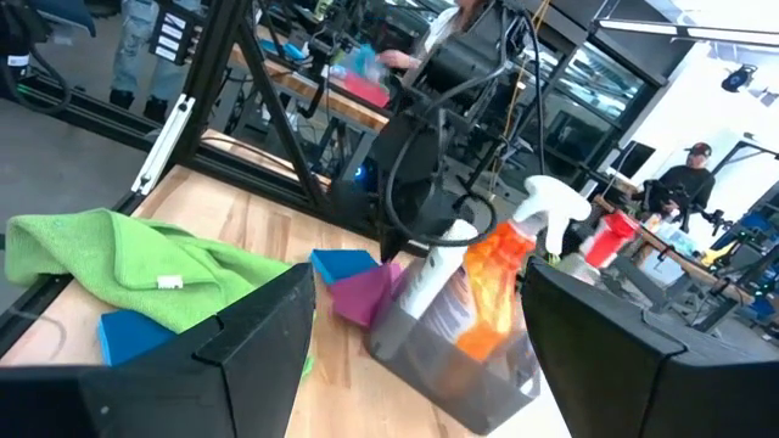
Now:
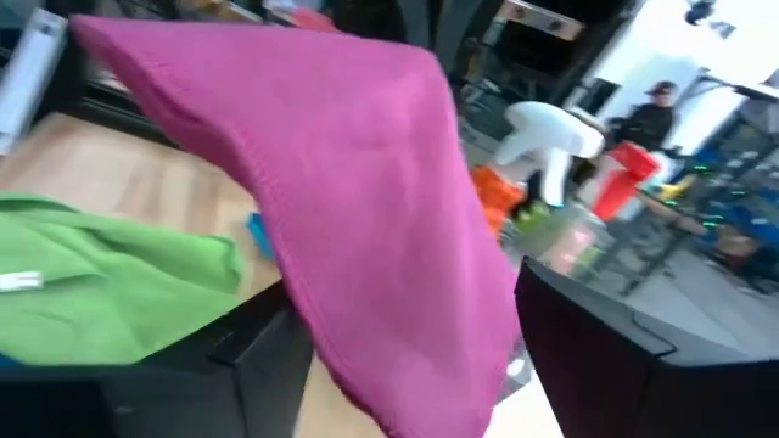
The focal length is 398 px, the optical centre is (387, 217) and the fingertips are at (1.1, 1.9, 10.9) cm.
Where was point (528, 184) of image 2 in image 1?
[537, 237]
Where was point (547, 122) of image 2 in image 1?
[551, 192]
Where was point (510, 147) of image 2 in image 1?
[525, 208]
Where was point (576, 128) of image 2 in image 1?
[572, 198]
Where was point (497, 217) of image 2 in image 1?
[514, 262]
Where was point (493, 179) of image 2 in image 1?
[511, 232]
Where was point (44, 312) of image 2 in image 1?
[185, 303]
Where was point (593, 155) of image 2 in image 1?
[587, 218]
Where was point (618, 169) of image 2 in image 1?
[606, 230]
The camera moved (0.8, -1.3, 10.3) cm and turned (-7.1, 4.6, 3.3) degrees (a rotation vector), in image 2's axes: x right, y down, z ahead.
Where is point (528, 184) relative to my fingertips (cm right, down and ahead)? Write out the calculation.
Match in image 1: (537, 237)
Lens distortion: small
Without the rotation = (537, 237) rotated by (7.1, -4.6, -3.3) degrees = (501, 180)
Shift in x = 501 - 528 = -27 px
Pixels from centre = 501 - 387 = 114 px
Depth = (focal length · move right - pixels from centre · move ahead) / shift = (398 · 0.8 - 114 · 10.3) / (-27) = (318.4 - 1174.2) / (-27) = -855.8 / (-27) = 31.7 cm
Right of the camera = (x - centre x) · depth / focal length = (528 - 387) · 31.7 / 398 = 11.2 cm
Down from the camera = (y - centre y) · depth / focal length = (184 - 217) · 31.7 / 398 = -2.6 cm
From the fingertips = (right, down, depth) - fingertips = (11.2, -2.6, 31.7) - (1.1, 1.9, 10.9) = (10.1, -4.5, 20.8) cm
Is that point where the fingertips would close? no
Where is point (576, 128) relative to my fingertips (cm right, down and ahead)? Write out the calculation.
Match in image 1: (572, 198)
Lens distortion: small
Without the rotation = (572, 198) rotated by (7.1, -4.6, -3.3) degrees = (534, 140)
Shift in x = 534 - 576 = -42 px
Pixels from centre = 534 - 387 = 147 px
Depth = (focal length · move right - pixels from centre · move ahead) / shift = (398 · 0.8 - 147 · 10.3) / (-42) = (318.4 - 1514.1) / (-42) = -1195.7 / (-42) = 28.5 cm
Right of the camera = (x - centre x) · depth / focal length = (576 - 387) · 28.5 / 398 = 13.5 cm
Down from the camera = (y - centre y) · depth / focal length = (128 - 217) · 28.5 / 398 = -6.4 cm
From the fingertips = (right, down, depth) - fingertips = (13.5, -6.4, 28.5) - (1.1, 1.9, 10.9) = (12.4, -8.3, 17.6) cm
Is that point where the fingertips would close? no
